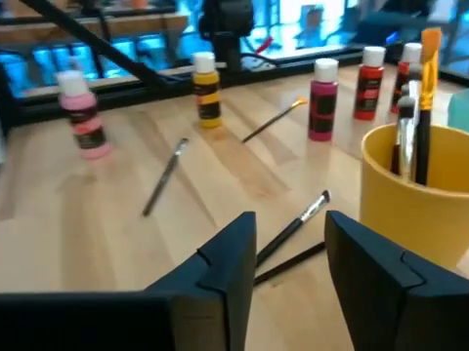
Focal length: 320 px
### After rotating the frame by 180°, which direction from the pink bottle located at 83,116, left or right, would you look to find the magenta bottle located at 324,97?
Left.

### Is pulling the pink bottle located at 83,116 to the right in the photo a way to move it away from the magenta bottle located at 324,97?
No.

